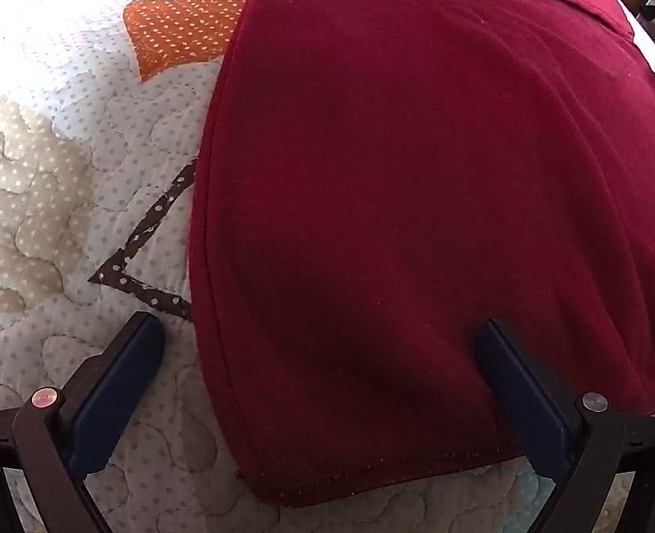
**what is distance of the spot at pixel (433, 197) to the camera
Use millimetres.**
Around 124 mm

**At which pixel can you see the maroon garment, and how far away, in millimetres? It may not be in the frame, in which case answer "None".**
(417, 160), 128 mm

